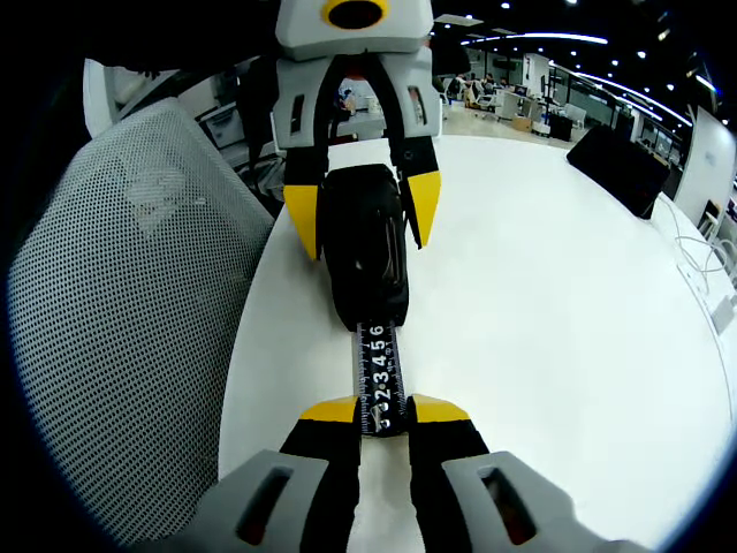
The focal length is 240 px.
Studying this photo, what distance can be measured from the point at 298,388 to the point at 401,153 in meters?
0.151

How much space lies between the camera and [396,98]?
0.110 metres

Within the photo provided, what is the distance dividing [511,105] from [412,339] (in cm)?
526.1

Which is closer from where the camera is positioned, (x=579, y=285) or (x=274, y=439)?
(x=274, y=439)

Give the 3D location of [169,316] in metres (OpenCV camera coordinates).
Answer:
(-0.150, 0.024, 0.128)

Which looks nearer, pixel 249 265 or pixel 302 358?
pixel 302 358

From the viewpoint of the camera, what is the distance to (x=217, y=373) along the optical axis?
154 millimetres

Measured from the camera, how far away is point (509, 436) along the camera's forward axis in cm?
10.2

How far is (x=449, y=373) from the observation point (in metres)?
0.133

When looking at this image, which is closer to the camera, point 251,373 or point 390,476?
point 390,476

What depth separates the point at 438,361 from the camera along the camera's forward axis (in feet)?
0.458

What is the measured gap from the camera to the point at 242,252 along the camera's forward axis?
0.700 ft

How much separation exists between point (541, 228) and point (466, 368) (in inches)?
7.27

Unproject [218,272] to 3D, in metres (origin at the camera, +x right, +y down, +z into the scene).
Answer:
(-0.140, -0.010, 0.181)

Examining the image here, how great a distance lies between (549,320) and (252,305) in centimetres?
23.0

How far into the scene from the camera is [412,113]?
11.5cm

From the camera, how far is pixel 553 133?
3.077m
